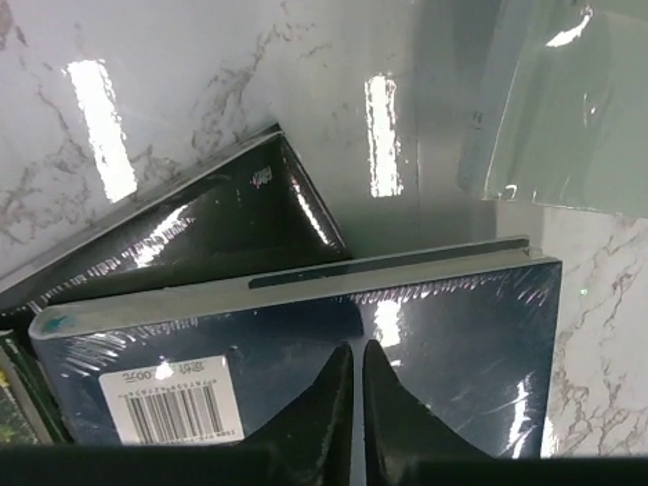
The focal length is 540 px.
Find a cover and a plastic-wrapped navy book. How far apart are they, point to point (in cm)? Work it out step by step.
Cover: pixel (248, 214), depth ≈ 15.8 cm
Plastic-wrapped navy book: pixel (195, 363), depth ≈ 15.2 cm
Gap in the image plane ≈ 4.5 cm
Depth gap = 15.8 − 15.2 = 0.6 cm
Straight-line distance = √(gap in the image plane² + depth gap²) = √(4.5² + 0.6²) = 4.5 cm
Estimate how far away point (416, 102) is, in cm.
16.8
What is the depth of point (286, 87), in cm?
15.9
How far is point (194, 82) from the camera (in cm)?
15.4
